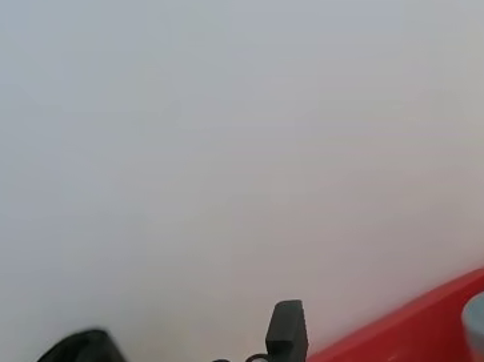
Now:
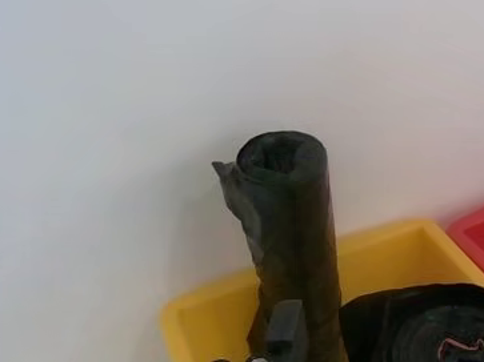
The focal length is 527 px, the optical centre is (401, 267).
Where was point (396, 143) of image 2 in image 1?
[218, 312]
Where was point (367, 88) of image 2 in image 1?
[165, 278]
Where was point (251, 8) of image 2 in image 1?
[29, 250]
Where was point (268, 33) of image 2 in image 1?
[53, 263]
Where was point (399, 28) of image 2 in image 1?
[176, 227]
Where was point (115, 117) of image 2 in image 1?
out of view
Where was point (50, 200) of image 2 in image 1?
out of view
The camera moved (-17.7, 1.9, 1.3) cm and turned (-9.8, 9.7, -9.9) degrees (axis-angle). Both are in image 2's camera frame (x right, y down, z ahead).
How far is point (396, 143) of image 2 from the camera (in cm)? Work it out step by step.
Same point in image 1: (218, 312)
Lens distortion: small
Corrected for the turn = (218, 312) rotated by (9.8, -9.7, 9.9) degrees = (112, 179)
Disparity in x = 112 - 396 = -284 px
Pixels from centre = 112 - 401 = -289 px
Depth = (focal length * move right - pixels from centre * move ahead) / disparity = (527 * (-17.7) - (-289) * 1.3) / (-284) = (-9327.9 - (-375.7)) / (-284) = -8952.2 / (-284) = 31.5 cm
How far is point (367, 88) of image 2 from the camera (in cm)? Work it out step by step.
Same point in image 1: (165, 278)
Lens distortion: small
Corrected for the turn = (165, 278) rotated by (9.8, -9.7, 9.9) degrees = (52, 130)
Disparity in x = 52 - 367 = -315 px
Pixels from centre = 52 - 401 = -349 px
Depth = (focal length * move right - pixels from centre * move ahead) / disparity = (527 * (-17.7) - (-349) * 1.3) / (-315) = (-9327.9 - (-453.7)) / (-315) = -8874.2 / (-315) = 28.2 cm
